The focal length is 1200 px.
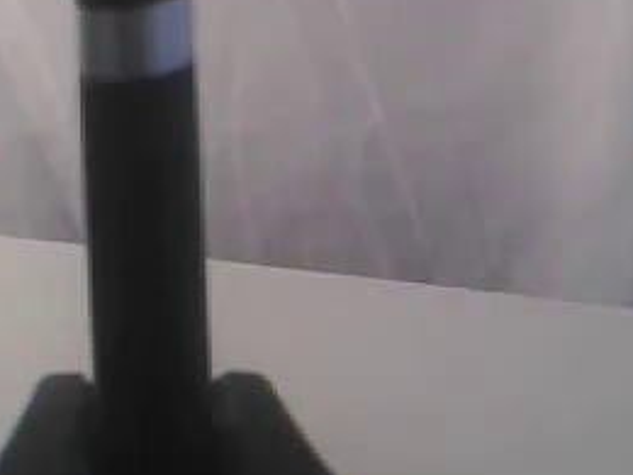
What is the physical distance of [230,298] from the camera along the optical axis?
0.854 meters

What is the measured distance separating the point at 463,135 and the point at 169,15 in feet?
2.471

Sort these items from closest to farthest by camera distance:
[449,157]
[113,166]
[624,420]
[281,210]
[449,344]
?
1. [113,166]
2. [624,420]
3. [449,344]
4. [449,157]
5. [281,210]

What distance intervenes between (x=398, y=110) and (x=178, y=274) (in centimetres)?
76.7

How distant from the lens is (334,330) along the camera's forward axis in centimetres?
78.8

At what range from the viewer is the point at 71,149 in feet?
3.615

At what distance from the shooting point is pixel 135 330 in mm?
97

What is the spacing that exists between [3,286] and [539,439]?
1.598 feet

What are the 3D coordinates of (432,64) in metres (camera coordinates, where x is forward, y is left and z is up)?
(0.814, -0.076, 0.115)

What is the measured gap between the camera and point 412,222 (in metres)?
0.906

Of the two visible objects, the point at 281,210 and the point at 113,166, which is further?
the point at 281,210

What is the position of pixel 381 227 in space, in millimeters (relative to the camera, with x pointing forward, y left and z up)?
(928, -48, 8)

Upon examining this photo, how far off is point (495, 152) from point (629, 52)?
0.131 metres

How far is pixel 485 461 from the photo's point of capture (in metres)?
0.650

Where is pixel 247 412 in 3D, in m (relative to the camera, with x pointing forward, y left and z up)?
(0.110, 0.006, -0.016)

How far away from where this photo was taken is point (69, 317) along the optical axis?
89.2 centimetres

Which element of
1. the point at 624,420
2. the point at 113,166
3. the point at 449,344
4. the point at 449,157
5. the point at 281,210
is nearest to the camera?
the point at 113,166

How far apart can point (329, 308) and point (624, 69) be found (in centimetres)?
23.7

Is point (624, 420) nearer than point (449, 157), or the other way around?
point (624, 420)

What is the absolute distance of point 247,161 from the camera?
3.172 feet

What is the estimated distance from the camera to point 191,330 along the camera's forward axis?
0.099 m

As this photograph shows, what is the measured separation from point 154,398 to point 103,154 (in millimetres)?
20
